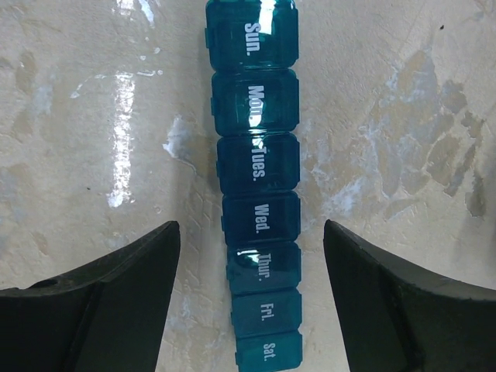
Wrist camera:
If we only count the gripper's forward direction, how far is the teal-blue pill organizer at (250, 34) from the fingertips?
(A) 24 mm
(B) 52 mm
(B)

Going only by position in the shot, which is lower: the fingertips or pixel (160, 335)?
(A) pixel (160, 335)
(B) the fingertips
(A)

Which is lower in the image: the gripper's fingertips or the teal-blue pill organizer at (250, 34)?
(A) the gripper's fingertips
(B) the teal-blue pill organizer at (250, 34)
(A)

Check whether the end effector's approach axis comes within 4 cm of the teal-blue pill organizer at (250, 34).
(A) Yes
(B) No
(B)

